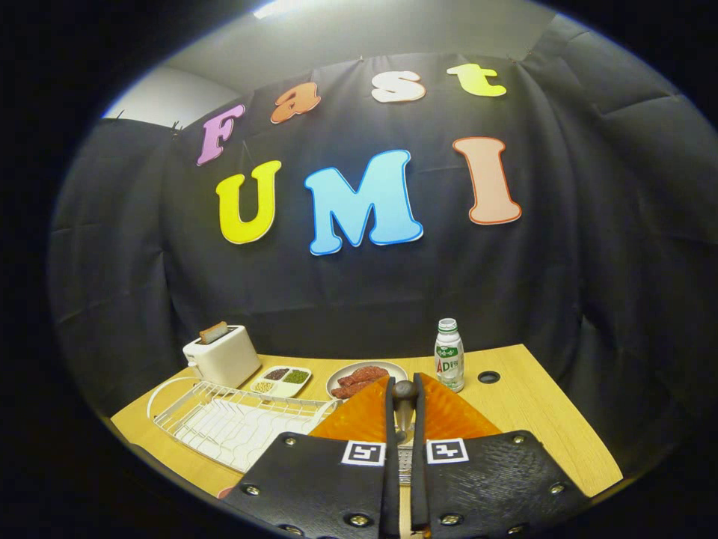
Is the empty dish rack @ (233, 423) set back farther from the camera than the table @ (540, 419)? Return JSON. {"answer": true}
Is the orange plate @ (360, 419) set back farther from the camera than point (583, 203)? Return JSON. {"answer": false}
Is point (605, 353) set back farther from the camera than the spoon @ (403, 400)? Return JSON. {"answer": true}
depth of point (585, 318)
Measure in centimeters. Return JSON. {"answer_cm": 48.4}
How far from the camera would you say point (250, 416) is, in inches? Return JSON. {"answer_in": 16.5}
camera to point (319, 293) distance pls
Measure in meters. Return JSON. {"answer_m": 0.721}
